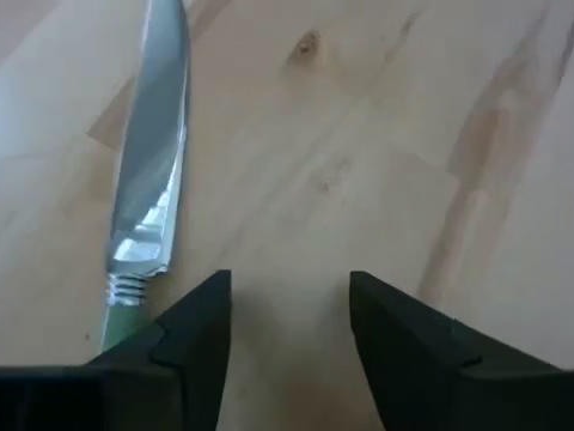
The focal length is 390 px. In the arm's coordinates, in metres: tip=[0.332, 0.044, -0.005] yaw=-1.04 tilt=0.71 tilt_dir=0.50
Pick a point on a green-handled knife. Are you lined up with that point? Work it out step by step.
Green-handled knife: at (148, 196)
Where the gripper would land if lowered vertically: (291, 289)
Gap right in the image ≈ -0.043 m
Gap up in the image ≈ 0.028 m
Image right, in the arm's axes = (cos(yaw), sin(yaw)) = (cos(-1.04), sin(-1.04)) = (0.506, -0.862)
Image up, in the arm's axes = (-sin(yaw), cos(yaw)) = (0.862, 0.506)
Move = gap right × image right + gap up × image up = -0.043 × (0.506, -0.862) + 0.028 × (0.862, 0.506) = (0.002, 0.051) m
New position = tip + move = (0.332, 0.044) + (0.002, 0.051) = (0.334, 0.095) m
Length of the move = √(0.002² + 0.051²) = 0.051 m
Lined up (within 0.02 m)? 0.051 ≥ 0.02, so no
